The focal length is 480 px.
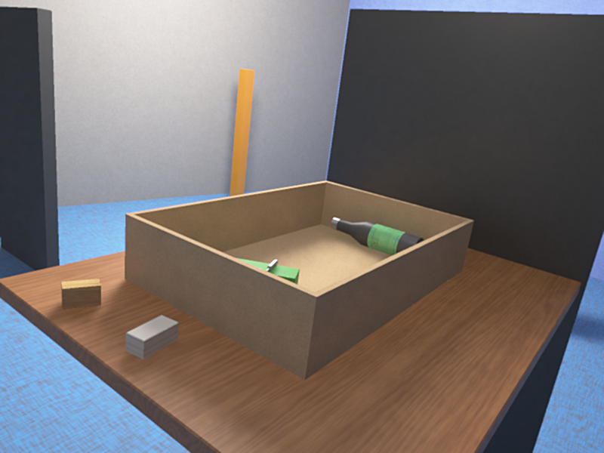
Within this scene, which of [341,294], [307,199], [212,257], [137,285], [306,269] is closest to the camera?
[341,294]

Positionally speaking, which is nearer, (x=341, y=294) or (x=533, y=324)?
(x=341, y=294)

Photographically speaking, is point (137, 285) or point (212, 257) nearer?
point (212, 257)

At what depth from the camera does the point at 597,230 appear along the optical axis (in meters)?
1.081

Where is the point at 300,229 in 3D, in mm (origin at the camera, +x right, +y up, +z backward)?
(-3, -7, -1234)

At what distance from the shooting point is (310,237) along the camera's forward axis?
1.185 m

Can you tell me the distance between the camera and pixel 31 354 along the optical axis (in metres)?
1.785

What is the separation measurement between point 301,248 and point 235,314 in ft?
1.404

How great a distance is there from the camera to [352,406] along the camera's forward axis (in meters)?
0.589

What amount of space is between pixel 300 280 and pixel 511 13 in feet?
2.598

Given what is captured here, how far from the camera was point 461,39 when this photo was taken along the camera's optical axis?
1.191m

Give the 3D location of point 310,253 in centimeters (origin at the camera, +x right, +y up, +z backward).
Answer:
(1.9, -6.0, -107.8)

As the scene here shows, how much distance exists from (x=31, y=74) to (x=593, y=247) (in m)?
2.244

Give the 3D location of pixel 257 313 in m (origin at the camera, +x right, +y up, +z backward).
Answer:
(-0.060, -0.119, -0.661)

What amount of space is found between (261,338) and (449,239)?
1.557 ft

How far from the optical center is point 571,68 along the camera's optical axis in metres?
1.061

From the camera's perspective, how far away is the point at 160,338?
2.125ft

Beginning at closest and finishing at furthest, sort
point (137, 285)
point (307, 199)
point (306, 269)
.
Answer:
point (137, 285) → point (306, 269) → point (307, 199)

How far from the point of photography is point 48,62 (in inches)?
82.63

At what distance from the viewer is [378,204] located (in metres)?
1.187

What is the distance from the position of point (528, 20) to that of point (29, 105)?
2062mm

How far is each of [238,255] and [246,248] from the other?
47 mm

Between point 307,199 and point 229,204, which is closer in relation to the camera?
point 229,204
